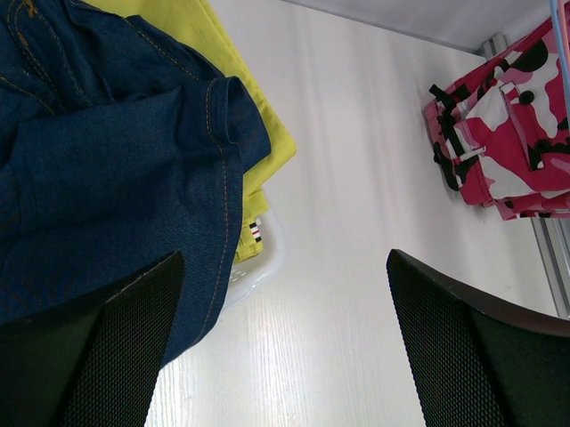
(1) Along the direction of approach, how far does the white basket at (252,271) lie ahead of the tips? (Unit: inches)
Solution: 3.6 in
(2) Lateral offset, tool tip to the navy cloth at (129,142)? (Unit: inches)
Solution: Left by 4.9 in
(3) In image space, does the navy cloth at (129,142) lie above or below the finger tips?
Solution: Above
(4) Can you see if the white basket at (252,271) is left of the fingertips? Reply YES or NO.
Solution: YES
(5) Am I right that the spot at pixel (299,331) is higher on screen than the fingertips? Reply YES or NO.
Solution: NO
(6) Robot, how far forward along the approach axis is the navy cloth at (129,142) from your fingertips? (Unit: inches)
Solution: 5.6 in
